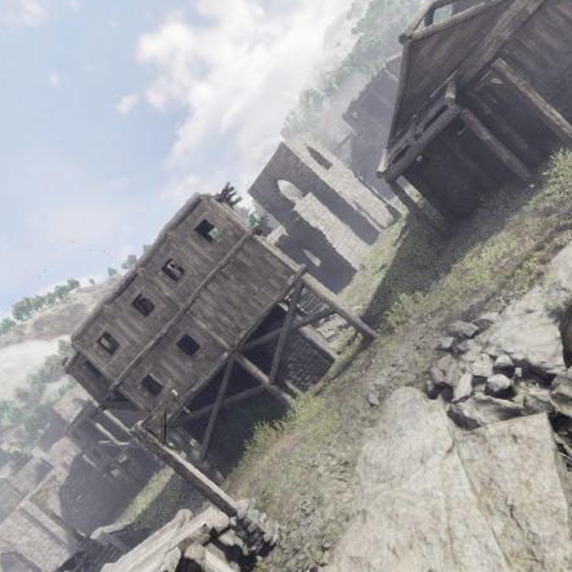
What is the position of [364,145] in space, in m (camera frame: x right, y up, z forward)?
(10.23, 18.38, 53.10)

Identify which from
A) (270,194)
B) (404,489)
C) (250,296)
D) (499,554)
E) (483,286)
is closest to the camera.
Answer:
(499,554)

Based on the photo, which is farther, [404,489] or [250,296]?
[250,296]

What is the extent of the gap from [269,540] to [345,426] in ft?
15.3

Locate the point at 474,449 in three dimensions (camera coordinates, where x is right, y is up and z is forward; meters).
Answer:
(4.26, -3.67, 9.35)

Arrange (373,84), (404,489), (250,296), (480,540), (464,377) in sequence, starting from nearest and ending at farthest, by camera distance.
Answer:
(480,540) < (404,489) < (464,377) < (250,296) < (373,84)

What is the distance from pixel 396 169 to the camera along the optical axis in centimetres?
1913

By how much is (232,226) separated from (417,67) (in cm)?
1099

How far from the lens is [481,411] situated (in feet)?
31.9

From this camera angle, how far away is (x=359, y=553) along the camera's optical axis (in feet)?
27.2

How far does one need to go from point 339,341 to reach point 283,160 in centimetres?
1873

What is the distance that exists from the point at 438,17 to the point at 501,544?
2420 inches

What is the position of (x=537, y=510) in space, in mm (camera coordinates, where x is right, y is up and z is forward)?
(4214, -3753, 6959)

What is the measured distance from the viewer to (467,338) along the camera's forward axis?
39.7 feet

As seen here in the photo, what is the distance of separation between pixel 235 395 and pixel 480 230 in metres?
13.0

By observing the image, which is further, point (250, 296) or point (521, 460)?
point (250, 296)

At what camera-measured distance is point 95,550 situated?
873 inches

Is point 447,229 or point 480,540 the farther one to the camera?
point 447,229

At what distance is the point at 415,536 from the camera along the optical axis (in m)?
7.51

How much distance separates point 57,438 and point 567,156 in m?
90.7

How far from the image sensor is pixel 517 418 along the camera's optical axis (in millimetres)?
8978

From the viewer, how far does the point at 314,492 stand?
1140 centimetres

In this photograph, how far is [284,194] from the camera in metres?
40.8
